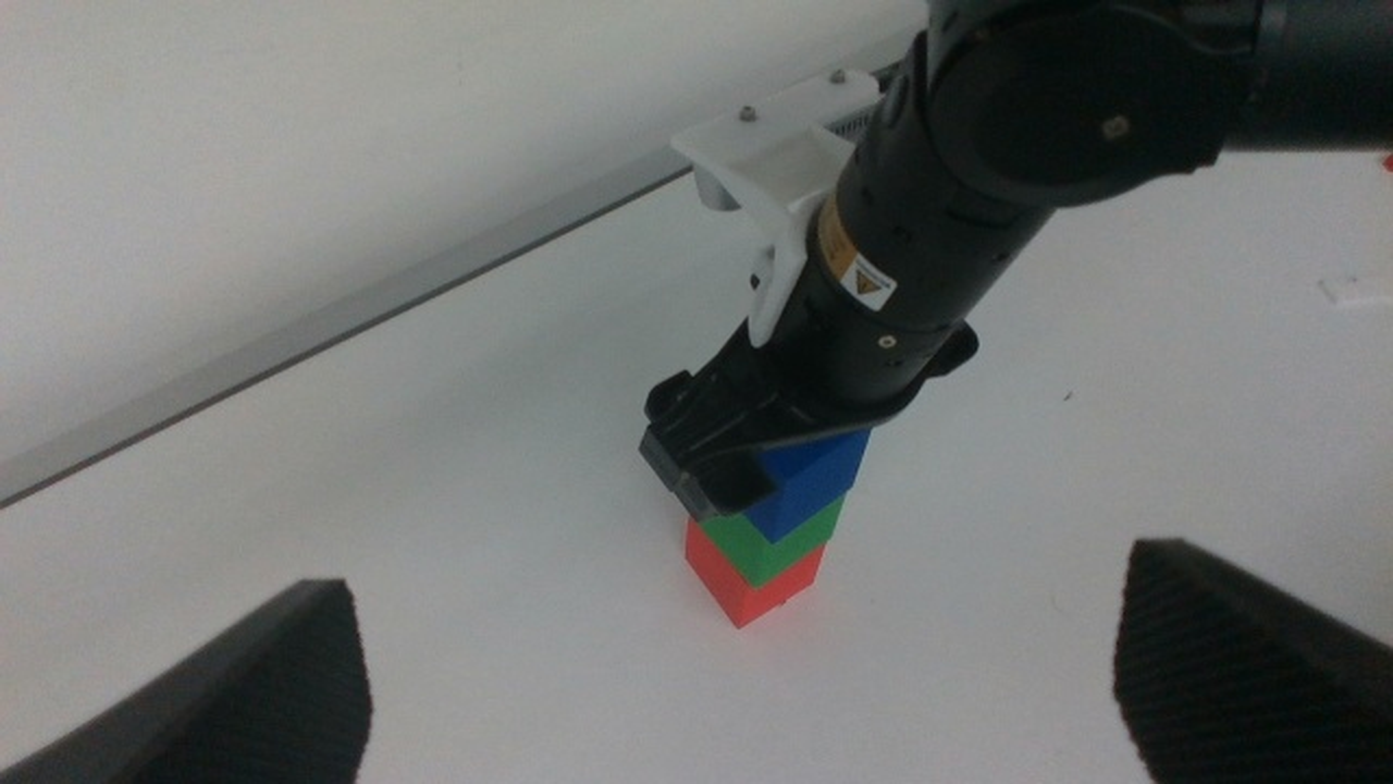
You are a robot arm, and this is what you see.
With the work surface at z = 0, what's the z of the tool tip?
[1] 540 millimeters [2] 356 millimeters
[2]

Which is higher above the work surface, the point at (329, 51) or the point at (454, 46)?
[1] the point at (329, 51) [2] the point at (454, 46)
[1]

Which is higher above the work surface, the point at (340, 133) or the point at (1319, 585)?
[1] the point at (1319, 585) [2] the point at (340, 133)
[2]

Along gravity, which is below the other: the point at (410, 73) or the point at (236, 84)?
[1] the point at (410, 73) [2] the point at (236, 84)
[1]

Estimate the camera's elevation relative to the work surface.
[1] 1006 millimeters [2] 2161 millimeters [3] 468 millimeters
[3]

